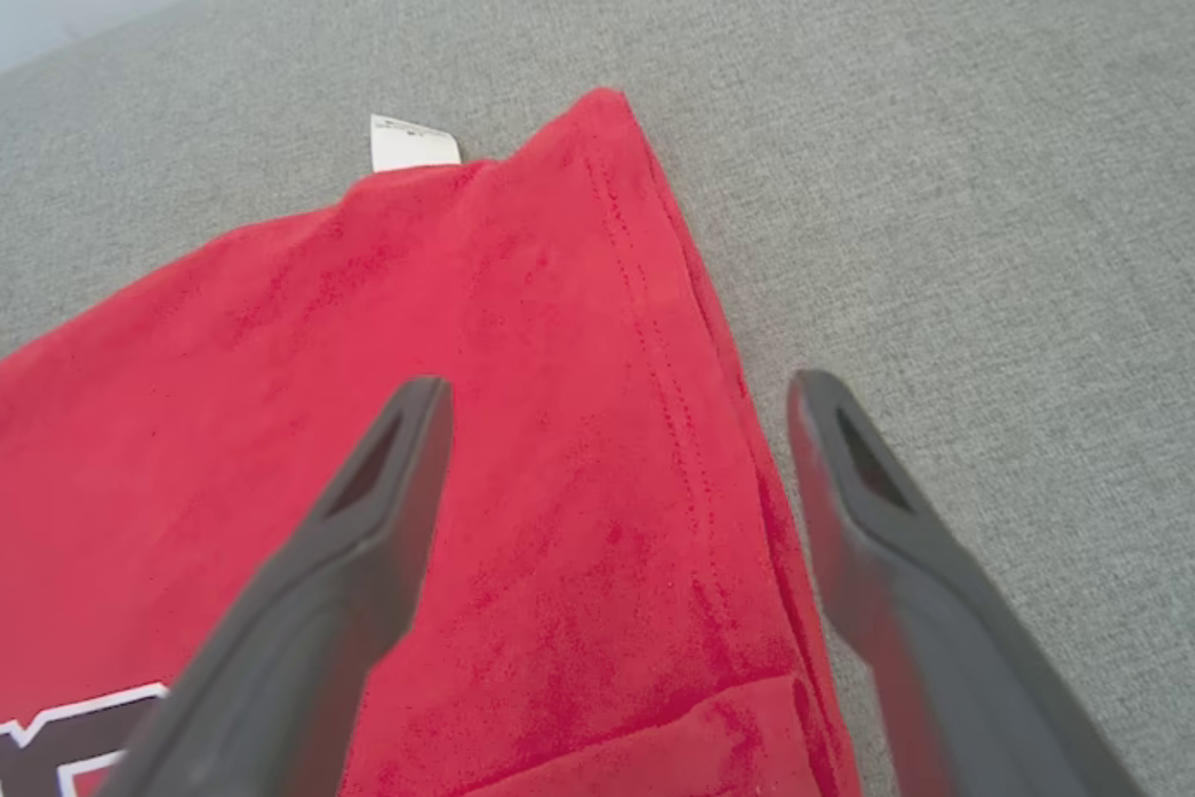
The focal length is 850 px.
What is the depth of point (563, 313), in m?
0.229
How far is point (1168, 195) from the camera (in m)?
0.217
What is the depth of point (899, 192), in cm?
23.2
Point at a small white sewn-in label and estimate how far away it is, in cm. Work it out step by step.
Location: (406, 145)
Opposite edges: (371, 143), (456, 143)
Apparent size = 456 - 371 = 85 px
Physical size ≈ 2.6 cm
Depth = focal length * physical size / apparent size = 850 * 2.6 / 85 = 26.0 cm
